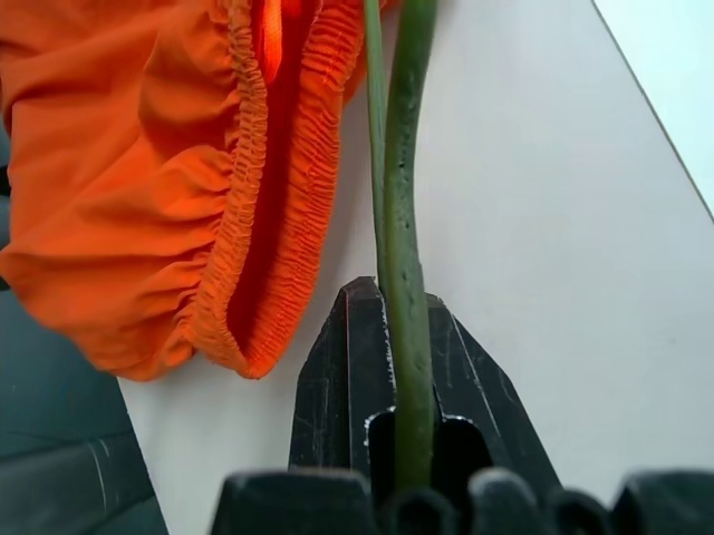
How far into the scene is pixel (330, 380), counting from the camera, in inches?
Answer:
about 2.5 in
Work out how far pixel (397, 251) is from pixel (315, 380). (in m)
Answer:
about 0.022 m
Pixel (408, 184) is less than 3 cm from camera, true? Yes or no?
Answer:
no
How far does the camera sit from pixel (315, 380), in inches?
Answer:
about 2.5 in
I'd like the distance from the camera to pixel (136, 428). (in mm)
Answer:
about 218 mm
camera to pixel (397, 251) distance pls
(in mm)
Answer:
about 65 mm
